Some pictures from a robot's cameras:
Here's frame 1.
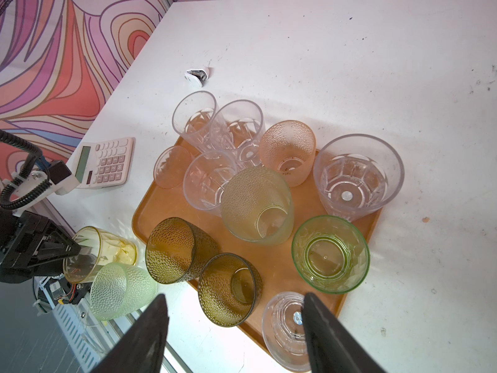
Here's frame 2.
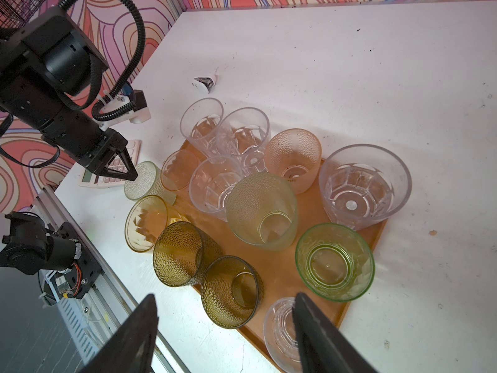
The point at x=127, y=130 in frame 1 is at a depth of 52.5 cm.
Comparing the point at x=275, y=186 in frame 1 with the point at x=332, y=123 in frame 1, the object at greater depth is the point at x=332, y=123 in frame 1.
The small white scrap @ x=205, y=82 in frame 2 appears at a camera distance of 49.4 cm.
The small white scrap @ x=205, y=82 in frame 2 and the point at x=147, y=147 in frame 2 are 20.8 cm apart.
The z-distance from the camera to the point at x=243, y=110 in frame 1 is 32.4 cm.
